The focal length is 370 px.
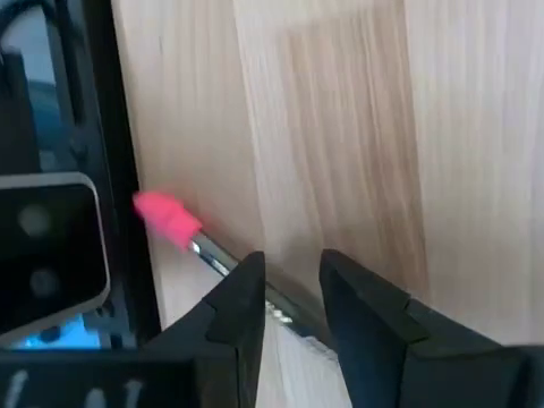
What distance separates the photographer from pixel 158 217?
0.391 feet

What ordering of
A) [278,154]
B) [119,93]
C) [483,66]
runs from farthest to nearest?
[119,93] → [278,154] → [483,66]

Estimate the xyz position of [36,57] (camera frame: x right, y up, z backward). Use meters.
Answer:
(-0.080, 0.050, -0.122)

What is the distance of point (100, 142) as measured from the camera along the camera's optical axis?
12.4 cm

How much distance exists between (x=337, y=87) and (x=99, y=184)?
84mm

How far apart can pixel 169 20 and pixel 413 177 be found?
0.087 metres

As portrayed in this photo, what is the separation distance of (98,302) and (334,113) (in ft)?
0.310

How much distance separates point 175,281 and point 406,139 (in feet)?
0.291

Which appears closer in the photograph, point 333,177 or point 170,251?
point 333,177

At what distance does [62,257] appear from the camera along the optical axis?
0.107 m

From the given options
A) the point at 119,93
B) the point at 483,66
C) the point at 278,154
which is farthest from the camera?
the point at 119,93

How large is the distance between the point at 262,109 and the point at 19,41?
0.086 m

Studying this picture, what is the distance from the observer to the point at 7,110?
0.105 metres

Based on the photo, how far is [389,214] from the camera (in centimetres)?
9.8

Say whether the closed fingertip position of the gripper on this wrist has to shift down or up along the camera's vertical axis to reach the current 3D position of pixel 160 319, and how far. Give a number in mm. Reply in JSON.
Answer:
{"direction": "down", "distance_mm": 25}

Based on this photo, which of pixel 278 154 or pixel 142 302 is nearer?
pixel 278 154

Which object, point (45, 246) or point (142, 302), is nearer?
point (45, 246)

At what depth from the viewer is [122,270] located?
129 mm

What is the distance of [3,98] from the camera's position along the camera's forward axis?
0.347 feet

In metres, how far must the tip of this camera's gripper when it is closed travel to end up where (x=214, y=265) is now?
0.027

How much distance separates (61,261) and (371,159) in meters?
0.094

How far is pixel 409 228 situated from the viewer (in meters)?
0.097

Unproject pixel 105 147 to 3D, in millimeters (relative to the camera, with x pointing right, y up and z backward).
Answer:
(-57, 19, -125)

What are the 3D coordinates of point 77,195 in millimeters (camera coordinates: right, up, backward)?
(-61, 3, -113)

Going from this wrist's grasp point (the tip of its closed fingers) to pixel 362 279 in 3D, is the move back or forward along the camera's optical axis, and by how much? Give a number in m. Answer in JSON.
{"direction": "back", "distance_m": 0.026}

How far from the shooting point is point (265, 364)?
119 mm

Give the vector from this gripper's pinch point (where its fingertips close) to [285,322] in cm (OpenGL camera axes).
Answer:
(-0.4, -1.7, 0.0)
